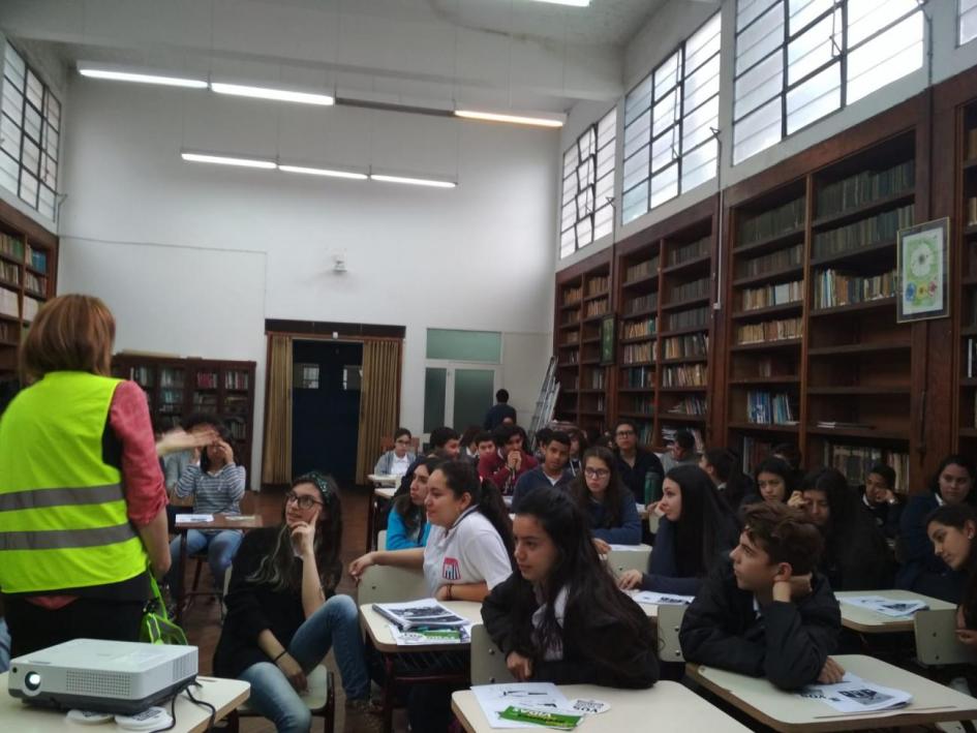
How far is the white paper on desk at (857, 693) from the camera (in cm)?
203.7
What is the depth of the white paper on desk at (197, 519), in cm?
455.1
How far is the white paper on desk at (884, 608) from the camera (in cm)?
315.2
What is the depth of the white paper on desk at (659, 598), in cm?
311.3
